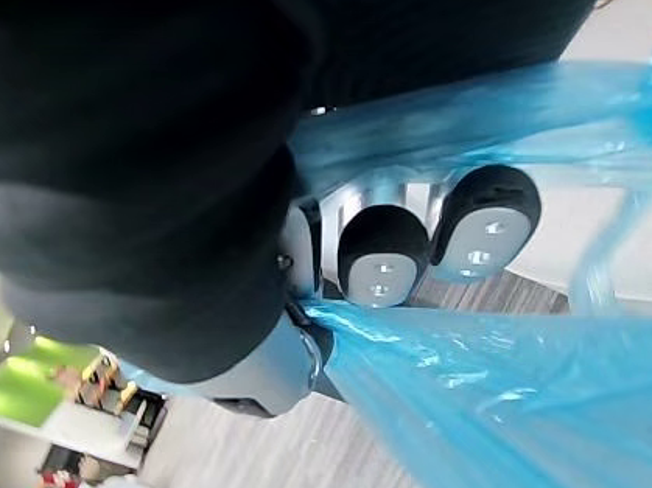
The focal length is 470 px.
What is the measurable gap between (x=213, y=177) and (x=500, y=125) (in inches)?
2.74

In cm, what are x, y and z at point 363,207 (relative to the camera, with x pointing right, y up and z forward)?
(0.9, 0.9, 11.7)

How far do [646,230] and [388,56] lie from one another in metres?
0.43

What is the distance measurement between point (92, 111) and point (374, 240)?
0.272ft

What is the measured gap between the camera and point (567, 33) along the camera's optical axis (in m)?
0.07

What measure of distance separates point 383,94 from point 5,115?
62mm

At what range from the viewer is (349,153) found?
0.331 ft

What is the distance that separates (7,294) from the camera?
0.07 m

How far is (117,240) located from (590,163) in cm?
18.1

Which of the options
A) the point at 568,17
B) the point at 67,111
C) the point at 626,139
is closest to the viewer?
the point at 67,111

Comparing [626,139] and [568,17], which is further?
[626,139]

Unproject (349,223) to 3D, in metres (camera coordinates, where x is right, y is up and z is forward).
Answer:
(0.006, 0.005, 0.119)

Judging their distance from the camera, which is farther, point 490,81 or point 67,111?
point 490,81

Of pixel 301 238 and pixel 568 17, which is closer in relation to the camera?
pixel 568 17

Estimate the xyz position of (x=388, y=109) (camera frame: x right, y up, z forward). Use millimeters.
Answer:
(12, 26, 93)

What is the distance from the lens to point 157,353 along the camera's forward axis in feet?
0.28

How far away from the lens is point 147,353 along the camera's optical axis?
0.09 m

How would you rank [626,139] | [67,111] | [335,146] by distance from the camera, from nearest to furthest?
[67,111] < [335,146] < [626,139]

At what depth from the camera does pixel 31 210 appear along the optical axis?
48mm

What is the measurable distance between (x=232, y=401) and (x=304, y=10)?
102mm

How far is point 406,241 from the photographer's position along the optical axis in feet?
0.39

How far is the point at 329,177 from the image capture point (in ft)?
0.35

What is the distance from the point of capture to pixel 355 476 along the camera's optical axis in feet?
4.21
